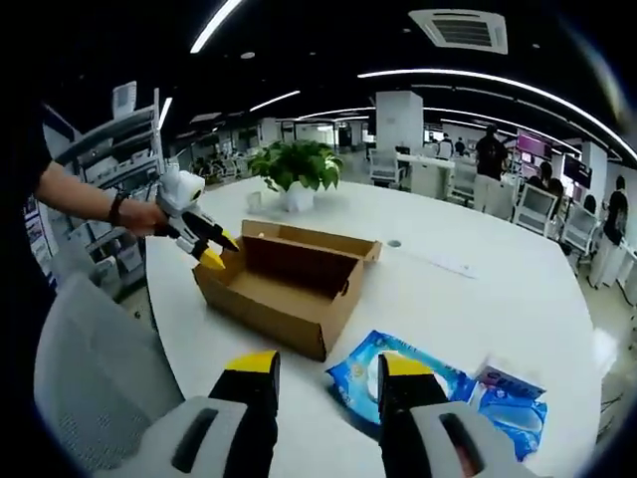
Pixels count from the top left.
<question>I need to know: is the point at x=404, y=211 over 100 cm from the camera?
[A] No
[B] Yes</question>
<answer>A</answer>
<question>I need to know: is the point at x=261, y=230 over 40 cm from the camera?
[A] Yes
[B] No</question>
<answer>A</answer>
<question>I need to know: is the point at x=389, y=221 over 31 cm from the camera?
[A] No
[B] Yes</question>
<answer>B</answer>
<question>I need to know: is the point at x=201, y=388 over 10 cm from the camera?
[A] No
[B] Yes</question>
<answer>B</answer>
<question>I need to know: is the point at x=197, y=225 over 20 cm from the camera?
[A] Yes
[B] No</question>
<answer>A</answer>
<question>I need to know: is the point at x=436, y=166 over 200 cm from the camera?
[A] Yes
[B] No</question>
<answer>A</answer>
